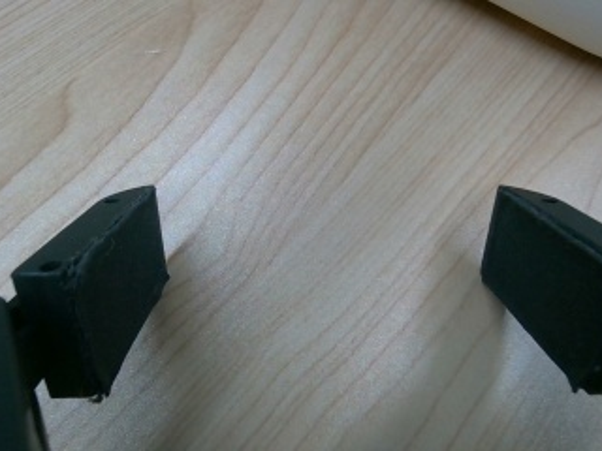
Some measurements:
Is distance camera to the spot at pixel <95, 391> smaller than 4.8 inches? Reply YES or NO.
YES
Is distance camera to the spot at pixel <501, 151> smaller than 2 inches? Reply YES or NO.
NO
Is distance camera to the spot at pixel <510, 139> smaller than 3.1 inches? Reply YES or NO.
NO
